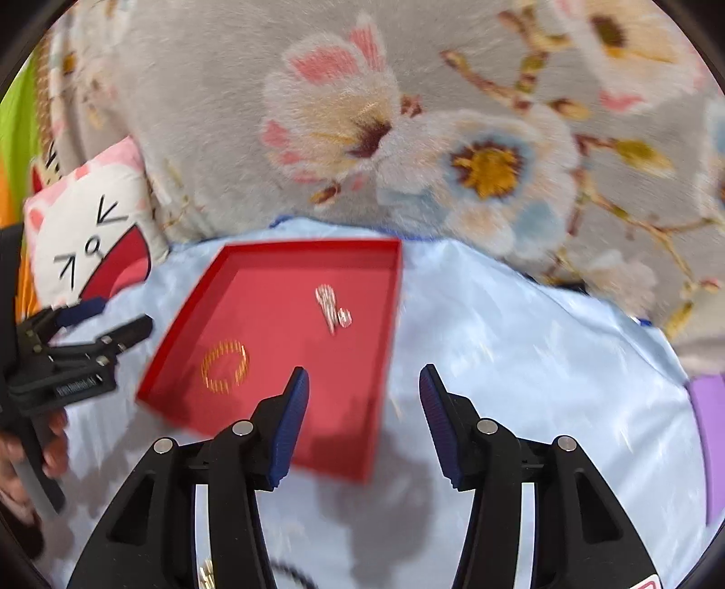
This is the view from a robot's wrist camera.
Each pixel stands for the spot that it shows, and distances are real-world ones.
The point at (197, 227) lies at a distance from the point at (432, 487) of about 55.8 centimetres.
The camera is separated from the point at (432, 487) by 18.5 centimetres.
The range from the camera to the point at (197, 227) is 46.5 centimetres.
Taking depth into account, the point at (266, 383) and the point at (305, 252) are 16.5 centimetres apart.
